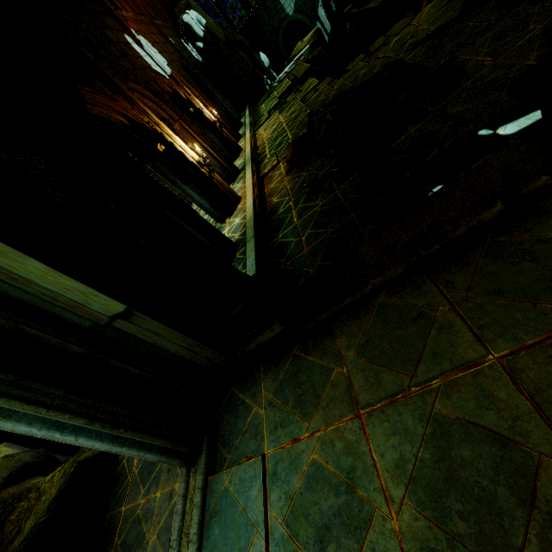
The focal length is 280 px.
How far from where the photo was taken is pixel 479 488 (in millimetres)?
1639

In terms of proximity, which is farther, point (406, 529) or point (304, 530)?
point (304, 530)

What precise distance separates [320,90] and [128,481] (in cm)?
1373

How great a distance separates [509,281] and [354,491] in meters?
1.99

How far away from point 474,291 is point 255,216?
20.1ft

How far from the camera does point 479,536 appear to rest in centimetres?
154

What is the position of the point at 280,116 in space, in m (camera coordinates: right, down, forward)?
(0.24, -7.98, 13.76)

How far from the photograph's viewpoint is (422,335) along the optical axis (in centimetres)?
231

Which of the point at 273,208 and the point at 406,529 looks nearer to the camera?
the point at 406,529

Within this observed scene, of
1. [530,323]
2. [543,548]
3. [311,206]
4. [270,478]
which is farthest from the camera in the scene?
[311,206]

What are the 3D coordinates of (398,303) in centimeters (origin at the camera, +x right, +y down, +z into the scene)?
(117, 26, 263)

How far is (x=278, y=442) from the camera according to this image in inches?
107

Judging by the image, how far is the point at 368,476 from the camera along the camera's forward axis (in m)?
2.05

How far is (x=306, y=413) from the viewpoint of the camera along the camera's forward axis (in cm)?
270

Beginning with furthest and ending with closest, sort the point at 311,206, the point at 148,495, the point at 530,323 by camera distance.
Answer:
1. the point at 311,206
2. the point at 148,495
3. the point at 530,323

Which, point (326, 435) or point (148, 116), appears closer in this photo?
point (326, 435)

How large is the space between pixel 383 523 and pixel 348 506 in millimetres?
270

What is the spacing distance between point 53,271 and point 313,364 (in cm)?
256

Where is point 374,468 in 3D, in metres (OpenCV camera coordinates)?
(0.74, 1.44, 2.05)

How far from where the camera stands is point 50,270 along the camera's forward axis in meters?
2.31

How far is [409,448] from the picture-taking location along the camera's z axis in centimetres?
198

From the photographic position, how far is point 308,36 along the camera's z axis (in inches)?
830

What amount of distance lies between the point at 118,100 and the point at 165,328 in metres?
7.19
